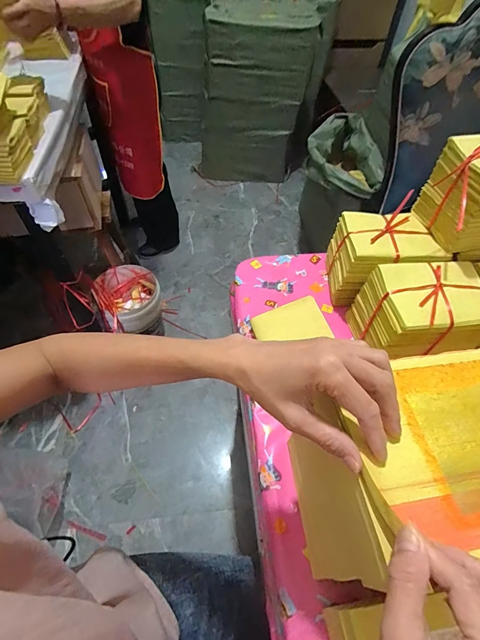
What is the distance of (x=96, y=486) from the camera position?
3.714ft

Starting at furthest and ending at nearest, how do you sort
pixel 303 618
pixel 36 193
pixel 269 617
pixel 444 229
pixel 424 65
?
pixel 424 65
pixel 36 193
pixel 444 229
pixel 269 617
pixel 303 618

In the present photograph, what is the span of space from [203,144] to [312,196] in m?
0.741

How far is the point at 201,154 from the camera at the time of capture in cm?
205.9

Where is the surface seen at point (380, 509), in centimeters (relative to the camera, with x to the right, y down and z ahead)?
(9.8, 13.1, 23.8)

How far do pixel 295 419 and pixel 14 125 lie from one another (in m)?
0.819

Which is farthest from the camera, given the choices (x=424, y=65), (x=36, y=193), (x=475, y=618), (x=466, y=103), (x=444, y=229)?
(x=466, y=103)

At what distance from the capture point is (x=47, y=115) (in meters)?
0.877

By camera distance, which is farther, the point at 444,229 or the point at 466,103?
the point at 466,103

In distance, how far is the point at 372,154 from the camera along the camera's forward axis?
4.541ft

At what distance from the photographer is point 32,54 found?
119.7 centimetres

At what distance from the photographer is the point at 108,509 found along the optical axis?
1.085 m

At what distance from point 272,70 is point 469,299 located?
5.119ft

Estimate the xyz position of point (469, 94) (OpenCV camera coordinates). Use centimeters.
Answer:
(66.2, -65.1, 98.9)

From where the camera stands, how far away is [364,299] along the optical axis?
1.884 ft

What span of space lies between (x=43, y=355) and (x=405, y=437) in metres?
0.333

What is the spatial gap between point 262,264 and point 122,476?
0.892 meters

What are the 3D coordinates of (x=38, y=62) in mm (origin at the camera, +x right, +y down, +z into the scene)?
(-651, -834, 1108)

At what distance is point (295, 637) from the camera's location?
1.234 feet

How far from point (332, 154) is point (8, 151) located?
133.5 cm

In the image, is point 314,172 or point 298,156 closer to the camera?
point 314,172

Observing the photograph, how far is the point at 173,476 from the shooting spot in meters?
1.150
